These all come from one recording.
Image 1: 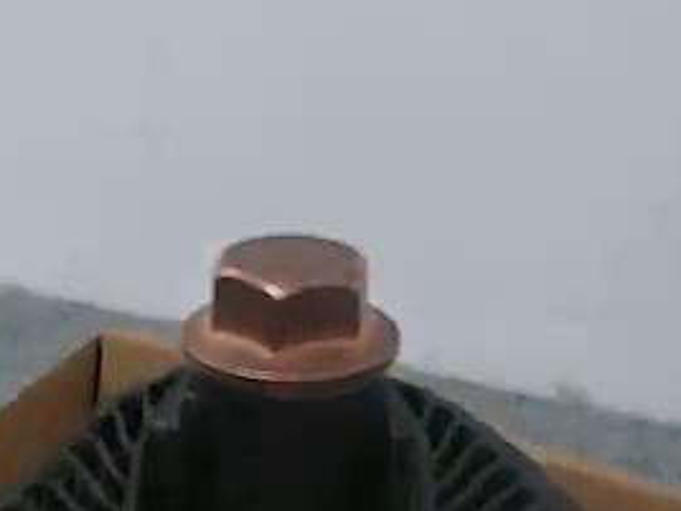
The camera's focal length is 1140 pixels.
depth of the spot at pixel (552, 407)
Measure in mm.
It's 379 mm away.
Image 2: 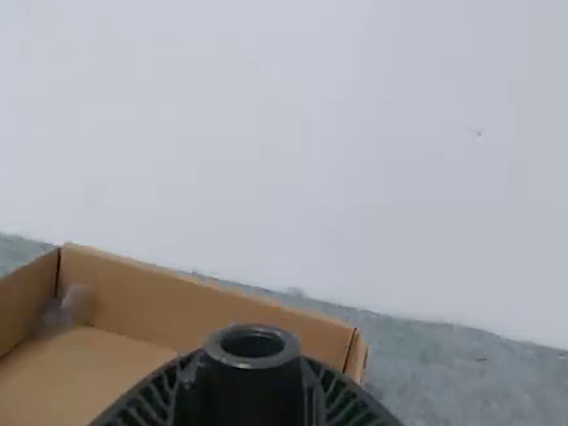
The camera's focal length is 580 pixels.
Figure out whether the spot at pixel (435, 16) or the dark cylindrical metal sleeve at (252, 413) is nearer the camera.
Should be the dark cylindrical metal sleeve at (252, 413).
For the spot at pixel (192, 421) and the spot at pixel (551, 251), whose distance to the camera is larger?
The spot at pixel (551, 251), by depth.
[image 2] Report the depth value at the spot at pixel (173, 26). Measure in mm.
348 mm from the camera.
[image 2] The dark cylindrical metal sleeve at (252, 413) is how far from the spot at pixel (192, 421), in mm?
Roughly 12 mm in a straight line.
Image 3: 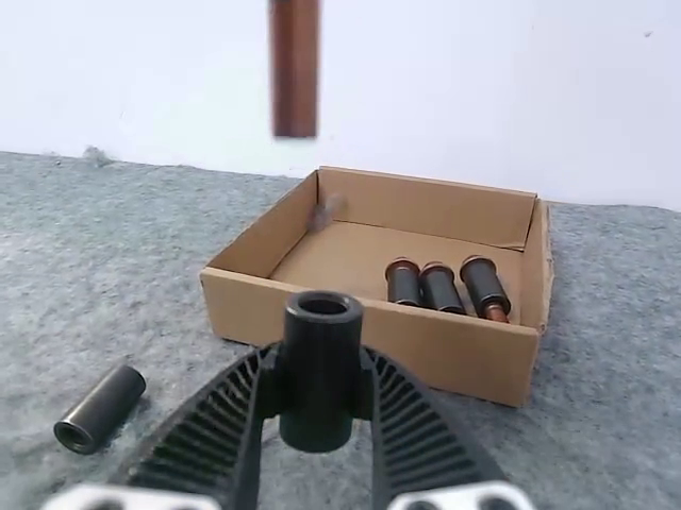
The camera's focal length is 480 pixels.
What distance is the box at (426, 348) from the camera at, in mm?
It's roughly 213 mm from the lens.
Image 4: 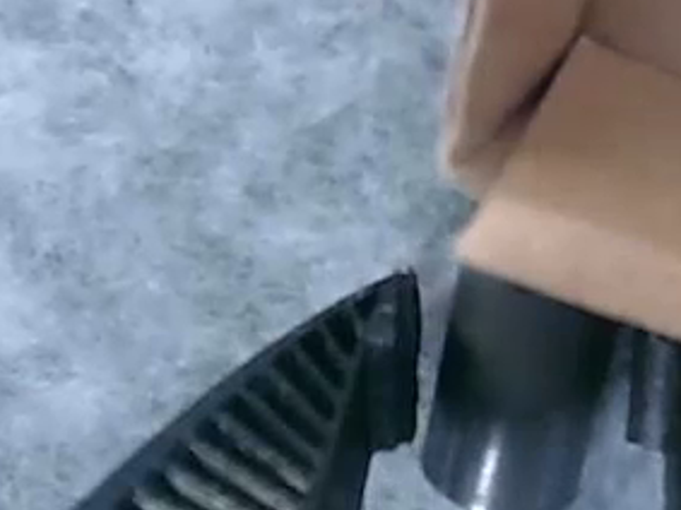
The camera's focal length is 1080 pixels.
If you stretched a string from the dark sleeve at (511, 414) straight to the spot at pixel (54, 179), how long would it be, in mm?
Approximately 70 mm.
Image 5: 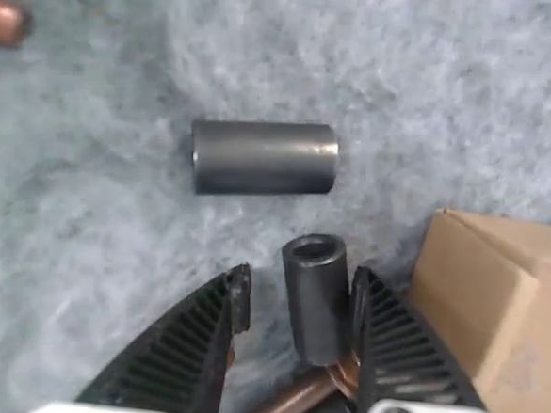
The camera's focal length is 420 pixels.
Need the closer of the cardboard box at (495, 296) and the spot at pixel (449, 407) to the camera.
Looks like the spot at pixel (449, 407).
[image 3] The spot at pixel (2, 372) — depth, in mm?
231 mm.
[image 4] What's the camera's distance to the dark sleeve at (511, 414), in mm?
Around 129 mm.
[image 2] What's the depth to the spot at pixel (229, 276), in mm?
I'd say 390 mm.
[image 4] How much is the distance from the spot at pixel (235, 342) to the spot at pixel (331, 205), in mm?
I get 24 mm.
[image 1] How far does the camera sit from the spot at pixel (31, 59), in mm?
About 373 mm.
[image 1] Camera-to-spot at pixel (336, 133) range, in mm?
The depth is 361 mm.
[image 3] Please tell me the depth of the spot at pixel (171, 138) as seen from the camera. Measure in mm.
473 mm, roughly.
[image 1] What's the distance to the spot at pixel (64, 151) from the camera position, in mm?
Roughly 383 mm from the viewpoint.
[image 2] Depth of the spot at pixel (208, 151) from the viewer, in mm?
Maybe 367 mm.
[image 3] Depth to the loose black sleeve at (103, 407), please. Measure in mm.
About 200 mm from the camera.
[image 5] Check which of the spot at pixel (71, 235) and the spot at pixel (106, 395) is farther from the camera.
Farther: the spot at pixel (71, 235)
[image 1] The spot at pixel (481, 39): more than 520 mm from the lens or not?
no
